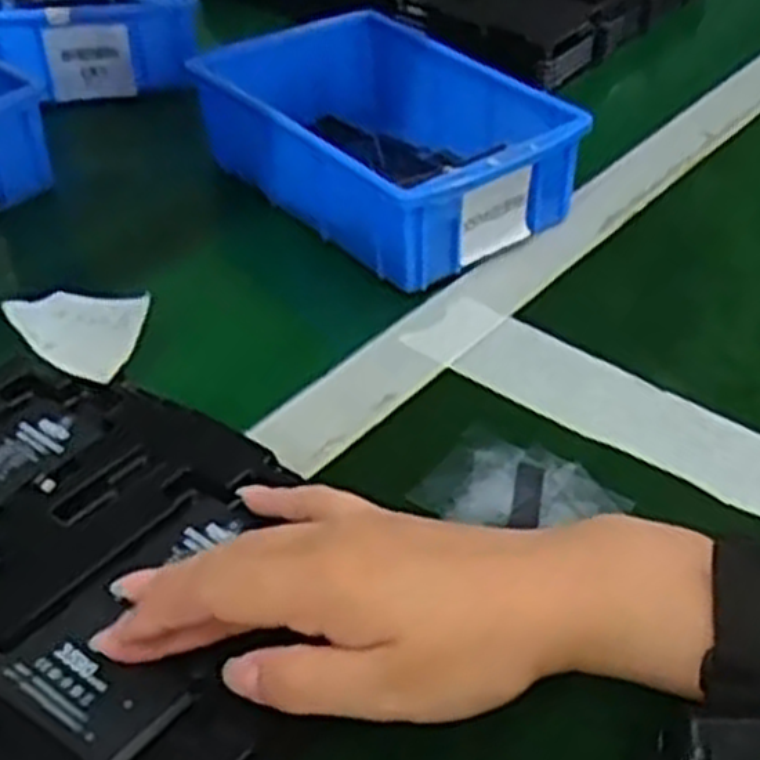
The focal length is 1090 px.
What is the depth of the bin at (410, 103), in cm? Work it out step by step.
Endpoints: (194, 56), (553, 225)
Real size ≈ 22.0 cm
Apparent size = √((553 - 194)² + (225 - 56)²) = 397 px
Depth = focal length × real size / apparent size = 1090 × 22.0 / 397 = 60.4 cm
